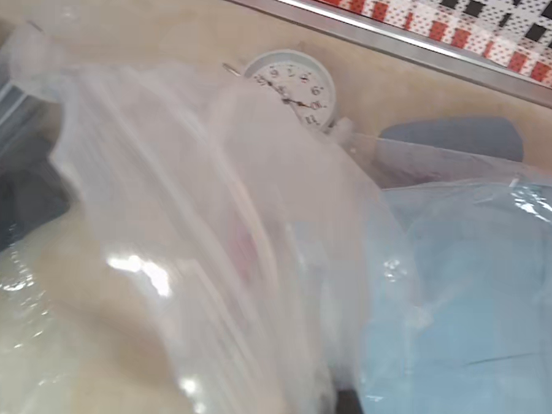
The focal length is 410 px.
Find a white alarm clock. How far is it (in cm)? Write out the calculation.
Location: (285, 70)
Edges: (262, 54), (335, 111)
Size in pixels = √((335 - 262)² + (111 - 54)²) = 93 px
Real size ≈ 9.6 cm
Distance from the camera = focal length × real size / size in pixels = 410 × 9.6 / 93 = 42.3 cm
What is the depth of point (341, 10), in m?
0.55
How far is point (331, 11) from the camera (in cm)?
55.0
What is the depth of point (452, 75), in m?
0.54
